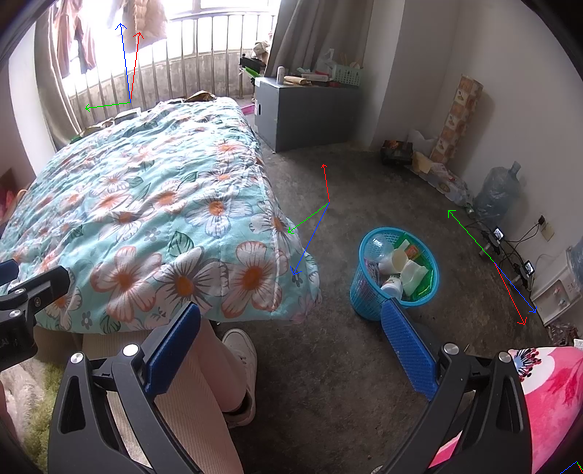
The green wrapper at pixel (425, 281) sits 57.2 centimeters from the camera.
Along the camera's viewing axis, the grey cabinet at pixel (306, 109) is 113.4 centimeters out.
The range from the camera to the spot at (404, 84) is 107.2 centimeters.
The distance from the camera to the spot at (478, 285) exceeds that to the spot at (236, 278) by 59.3 centimeters.
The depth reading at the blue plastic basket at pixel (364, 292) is 58.9 centimeters.
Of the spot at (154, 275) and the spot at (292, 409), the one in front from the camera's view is the spot at (154, 275).
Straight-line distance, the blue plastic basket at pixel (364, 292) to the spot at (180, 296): 52.6 centimeters.
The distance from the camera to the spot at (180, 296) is 16.9 centimeters.
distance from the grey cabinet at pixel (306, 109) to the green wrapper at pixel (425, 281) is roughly 108.0 centimeters
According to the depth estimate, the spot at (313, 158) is 127.0 centimeters from the camera.
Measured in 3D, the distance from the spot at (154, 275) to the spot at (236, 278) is 7.3 centimeters.
